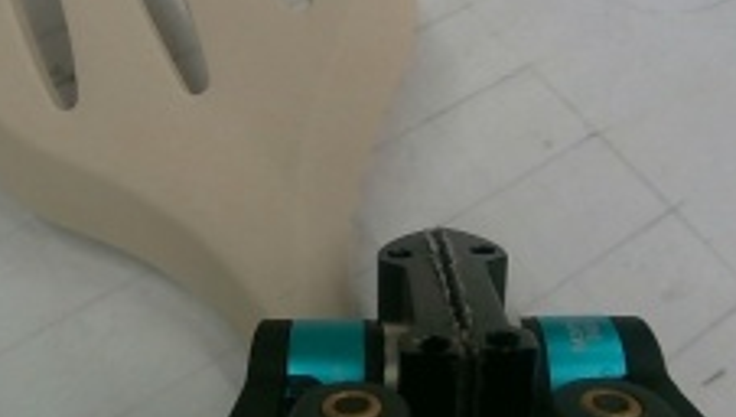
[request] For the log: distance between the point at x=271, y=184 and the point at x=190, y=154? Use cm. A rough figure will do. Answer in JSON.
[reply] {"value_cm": 1}
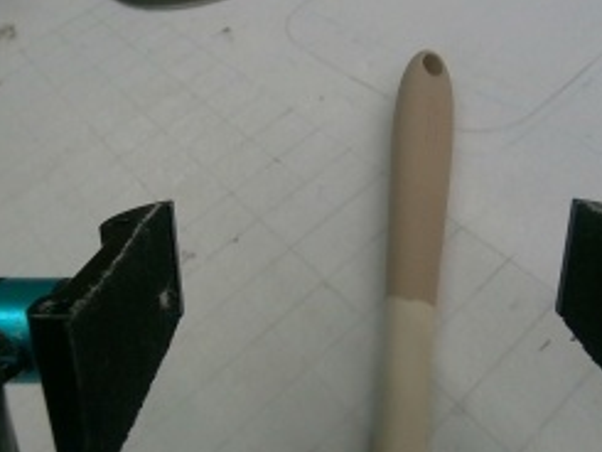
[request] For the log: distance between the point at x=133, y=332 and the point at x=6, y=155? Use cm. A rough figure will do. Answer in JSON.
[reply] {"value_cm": 22}
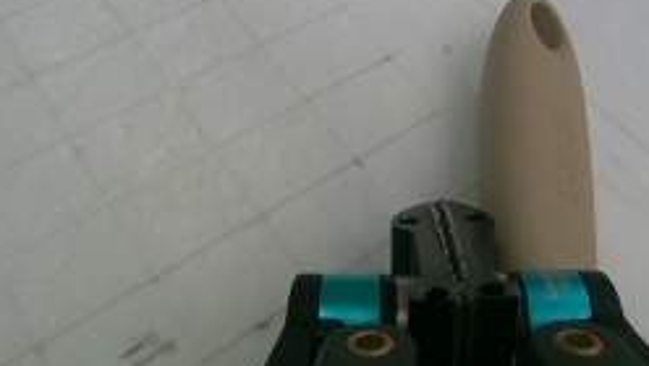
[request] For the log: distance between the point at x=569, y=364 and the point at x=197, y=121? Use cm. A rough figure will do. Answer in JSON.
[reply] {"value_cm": 9}
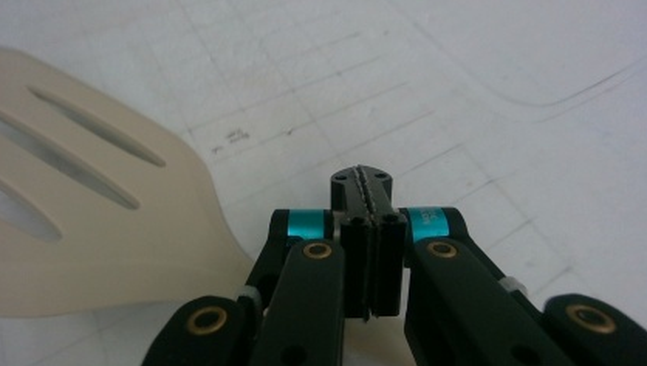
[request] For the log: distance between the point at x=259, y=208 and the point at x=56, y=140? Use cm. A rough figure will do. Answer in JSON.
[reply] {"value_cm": 7}
